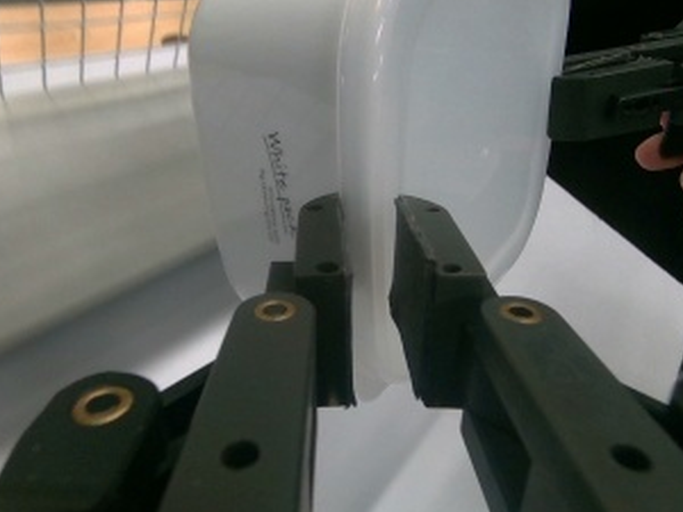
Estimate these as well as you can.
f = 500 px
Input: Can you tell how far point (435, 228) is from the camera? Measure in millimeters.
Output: Close to 98 mm.
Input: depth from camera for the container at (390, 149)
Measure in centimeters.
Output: Maybe 11.6 cm.
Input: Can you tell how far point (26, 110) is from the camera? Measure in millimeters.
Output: Roughly 304 mm.
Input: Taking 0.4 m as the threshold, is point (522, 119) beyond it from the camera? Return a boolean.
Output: false
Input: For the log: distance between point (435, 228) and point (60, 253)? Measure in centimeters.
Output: approx 22.9 cm
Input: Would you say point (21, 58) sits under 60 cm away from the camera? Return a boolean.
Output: true
